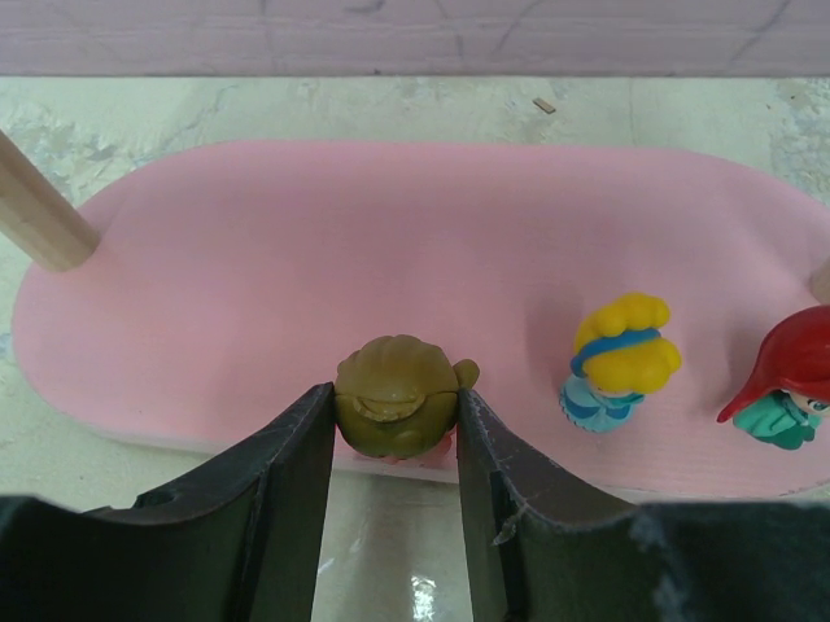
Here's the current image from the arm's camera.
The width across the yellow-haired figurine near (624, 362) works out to 2.8cm.
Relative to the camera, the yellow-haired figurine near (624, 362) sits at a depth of 14.6cm.
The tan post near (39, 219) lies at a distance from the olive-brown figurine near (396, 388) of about 20.3cm.
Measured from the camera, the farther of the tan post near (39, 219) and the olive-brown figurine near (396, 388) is the tan post.
